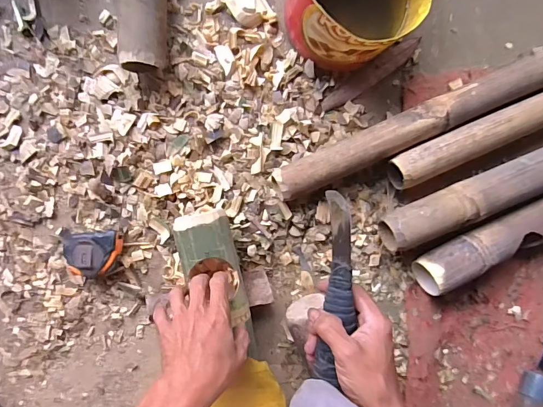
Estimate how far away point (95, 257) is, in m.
0.491
